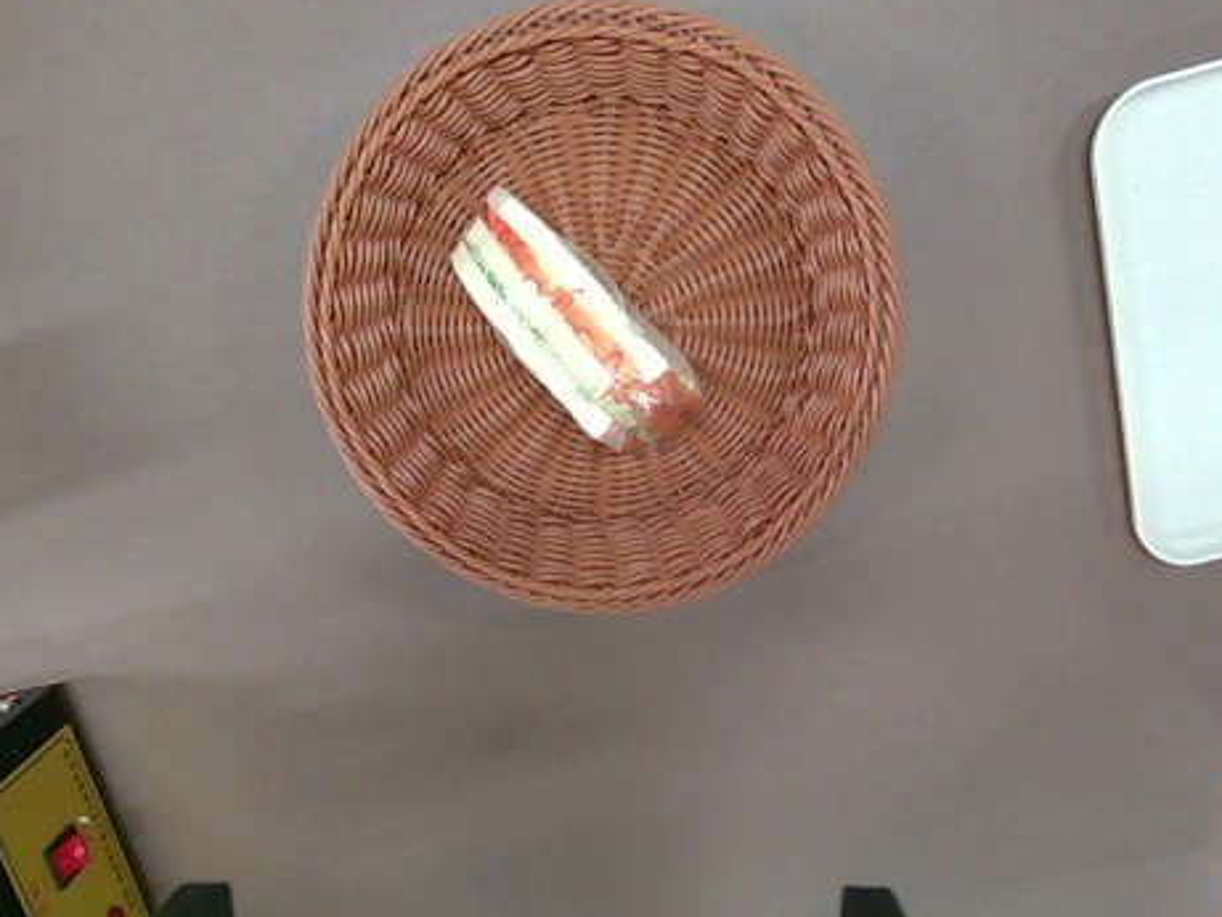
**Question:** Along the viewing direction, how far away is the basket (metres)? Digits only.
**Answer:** 0.548

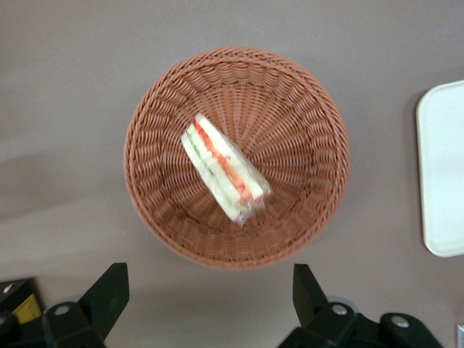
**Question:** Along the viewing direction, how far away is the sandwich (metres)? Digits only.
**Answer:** 0.321

